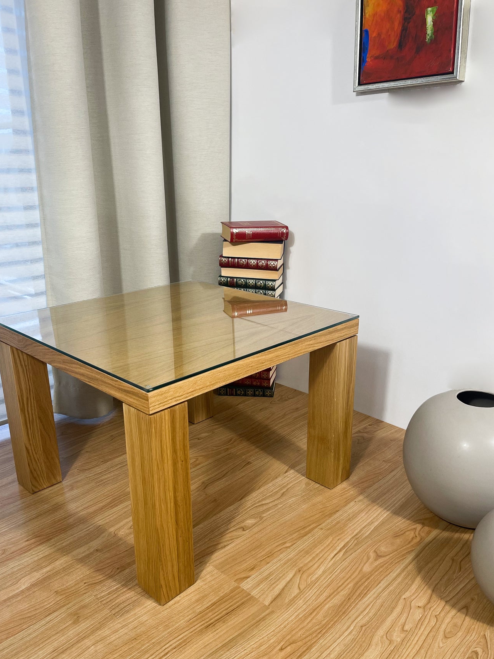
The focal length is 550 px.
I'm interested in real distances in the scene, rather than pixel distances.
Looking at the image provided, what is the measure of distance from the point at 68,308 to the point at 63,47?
0.74 metres

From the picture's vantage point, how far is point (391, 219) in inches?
65.9

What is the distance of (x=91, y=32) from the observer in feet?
5.75

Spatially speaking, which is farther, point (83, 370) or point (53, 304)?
point (53, 304)

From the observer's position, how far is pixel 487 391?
1514 millimetres

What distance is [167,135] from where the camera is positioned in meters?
2.01

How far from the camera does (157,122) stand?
1.81 meters

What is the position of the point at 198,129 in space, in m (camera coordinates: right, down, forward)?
(-0.17, -0.70, 1.94)

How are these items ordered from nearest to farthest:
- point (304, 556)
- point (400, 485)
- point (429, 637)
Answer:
1. point (429, 637)
2. point (304, 556)
3. point (400, 485)

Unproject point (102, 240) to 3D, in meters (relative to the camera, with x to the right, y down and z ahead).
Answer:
(-0.50, -0.31, 1.90)

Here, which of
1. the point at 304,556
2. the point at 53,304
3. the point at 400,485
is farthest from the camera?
the point at 53,304

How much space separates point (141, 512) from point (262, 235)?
107 centimetres

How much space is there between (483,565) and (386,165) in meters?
1.13

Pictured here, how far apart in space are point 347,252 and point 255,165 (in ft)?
1.66

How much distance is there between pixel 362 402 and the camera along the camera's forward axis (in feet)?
6.16

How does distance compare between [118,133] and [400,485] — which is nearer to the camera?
[400,485]

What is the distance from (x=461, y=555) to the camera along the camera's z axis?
3.95 ft

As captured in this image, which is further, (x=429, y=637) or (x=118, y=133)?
(x=118, y=133)

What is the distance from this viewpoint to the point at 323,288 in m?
1.90

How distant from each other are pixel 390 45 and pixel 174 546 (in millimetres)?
1384

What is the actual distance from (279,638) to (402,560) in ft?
1.15

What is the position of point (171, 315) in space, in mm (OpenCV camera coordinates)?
(-190, -35, 1376)

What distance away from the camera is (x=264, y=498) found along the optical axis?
141 cm
